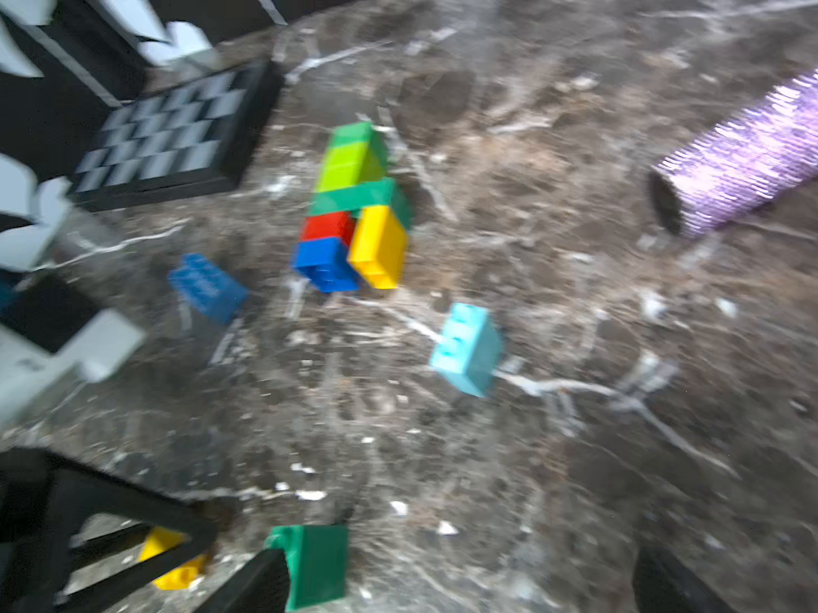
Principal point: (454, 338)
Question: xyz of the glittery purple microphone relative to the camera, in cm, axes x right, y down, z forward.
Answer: (13.0, -8.4, 16.4)

